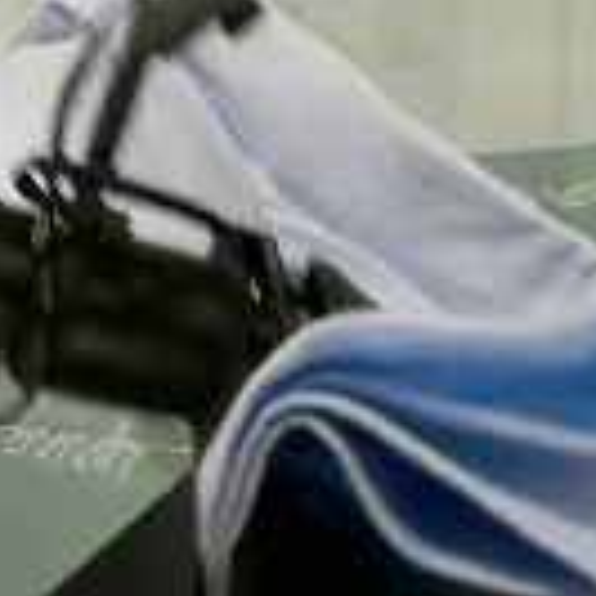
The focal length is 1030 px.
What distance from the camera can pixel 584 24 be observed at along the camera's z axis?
1.366ft

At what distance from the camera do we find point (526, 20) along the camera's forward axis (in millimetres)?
430

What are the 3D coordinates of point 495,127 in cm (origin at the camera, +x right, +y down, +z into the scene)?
(8.1, -7.0, 43.3)

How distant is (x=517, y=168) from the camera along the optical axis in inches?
16.75

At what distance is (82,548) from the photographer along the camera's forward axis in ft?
1.759

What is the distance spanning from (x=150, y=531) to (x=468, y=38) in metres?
0.335

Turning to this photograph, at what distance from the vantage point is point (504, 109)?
431mm

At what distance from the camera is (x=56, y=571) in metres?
0.545

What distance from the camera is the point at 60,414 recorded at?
557 millimetres

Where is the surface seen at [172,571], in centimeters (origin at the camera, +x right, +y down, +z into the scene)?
(-1.7, 3.8, 14.1)

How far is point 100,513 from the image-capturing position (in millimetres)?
531

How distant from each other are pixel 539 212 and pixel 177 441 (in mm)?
210

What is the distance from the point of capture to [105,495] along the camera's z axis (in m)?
0.530

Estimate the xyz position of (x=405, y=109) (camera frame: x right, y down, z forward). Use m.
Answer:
(0.047, -0.082, 0.454)
